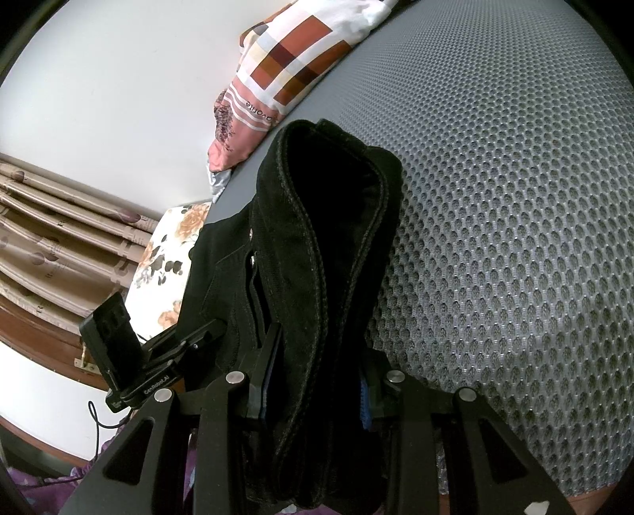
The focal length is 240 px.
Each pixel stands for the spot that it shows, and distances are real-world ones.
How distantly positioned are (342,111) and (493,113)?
0.580 feet

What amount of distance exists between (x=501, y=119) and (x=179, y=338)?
340 mm

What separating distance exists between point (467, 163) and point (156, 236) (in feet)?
3.55

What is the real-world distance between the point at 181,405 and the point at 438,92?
221mm

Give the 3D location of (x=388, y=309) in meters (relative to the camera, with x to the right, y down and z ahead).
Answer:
(0.036, 0.020, 0.117)

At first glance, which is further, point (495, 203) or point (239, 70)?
point (239, 70)

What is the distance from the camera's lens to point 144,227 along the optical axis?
1026 millimetres

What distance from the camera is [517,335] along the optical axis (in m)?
0.06

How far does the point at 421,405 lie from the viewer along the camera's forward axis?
6.0 cm

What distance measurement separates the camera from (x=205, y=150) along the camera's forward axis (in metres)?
0.71

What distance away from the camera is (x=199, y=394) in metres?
0.07

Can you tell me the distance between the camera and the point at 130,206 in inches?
39.58

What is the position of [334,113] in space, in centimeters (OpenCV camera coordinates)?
(2.1, -18.0, 24.1)

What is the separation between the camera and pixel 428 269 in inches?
4.09

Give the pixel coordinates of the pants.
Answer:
(317,254)

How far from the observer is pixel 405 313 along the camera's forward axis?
10.8cm

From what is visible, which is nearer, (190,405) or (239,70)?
(190,405)

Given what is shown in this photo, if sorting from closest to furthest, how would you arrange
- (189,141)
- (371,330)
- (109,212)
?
(371,330)
(189,141)
(109,212)
